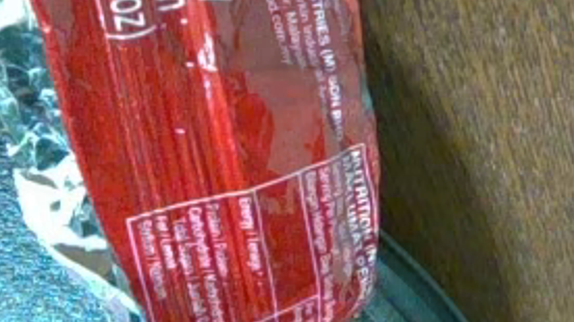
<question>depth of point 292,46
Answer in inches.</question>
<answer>3.5</answer>
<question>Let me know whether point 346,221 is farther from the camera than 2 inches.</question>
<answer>yep</answer>
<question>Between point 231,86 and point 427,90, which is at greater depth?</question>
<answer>point 427,90</answer>
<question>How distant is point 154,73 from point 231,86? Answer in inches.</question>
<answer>0.4</answer>
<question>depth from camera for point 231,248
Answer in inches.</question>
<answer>3.5</answer>
